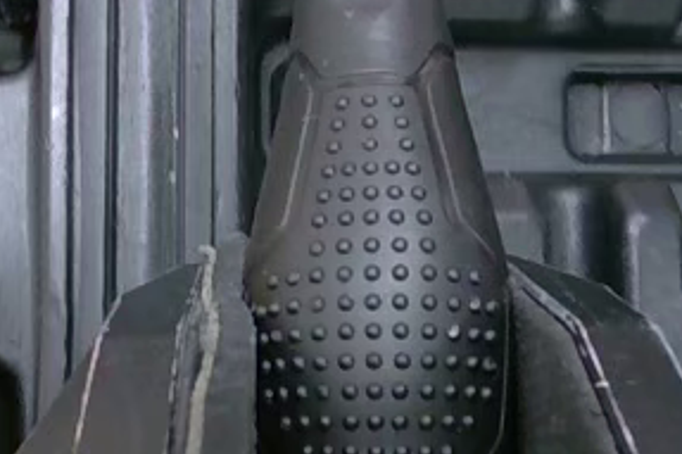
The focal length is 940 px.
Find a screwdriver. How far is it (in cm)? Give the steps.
Position in the image: (376, 260)
Edges: (262, 185), (483, 174)
Size in pixels = √((483 − 262)² + (185 − 174)²) = 221 px
True size ≈ 2.0 cm
Distance = focal length × true size ÷ size in pixels = 940 × 2.0 ÷ 221 = 8.5 cm
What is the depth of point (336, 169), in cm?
8.4
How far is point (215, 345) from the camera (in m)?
0.07
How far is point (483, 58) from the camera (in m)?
0.13
